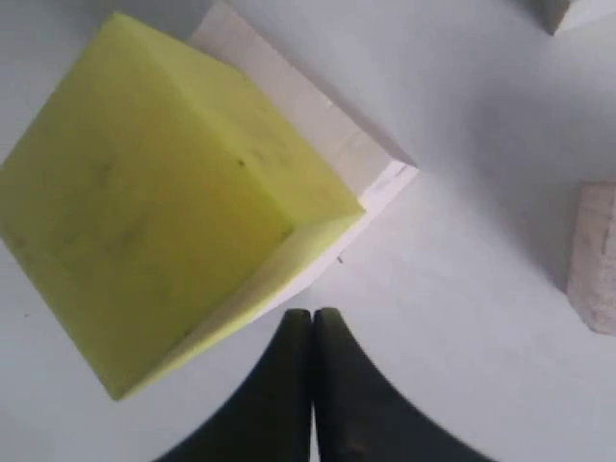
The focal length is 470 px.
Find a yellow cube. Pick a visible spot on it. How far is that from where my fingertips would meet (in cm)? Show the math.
Where the fingertips would meet: at (312, 346), depth: about 12.0 cm
Yellow cube: at (166, 201), depth: about 10.0 cm
Ahead = object depth - fingertip depth = 10.0 - 12.0 = -2.0 cm
Right of the fingertips: about -3.1 cm
Down from the fingertips: about -3.6 cm
Total distance = sqrt(ahead^2 + right^2 + down^2) = sqrt((-2.0)^2 + (-3.1)^2 + (-3.6)^2) = 5.2 cm
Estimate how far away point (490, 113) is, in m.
0.208
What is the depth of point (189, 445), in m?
0.065
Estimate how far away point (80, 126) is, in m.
0.108
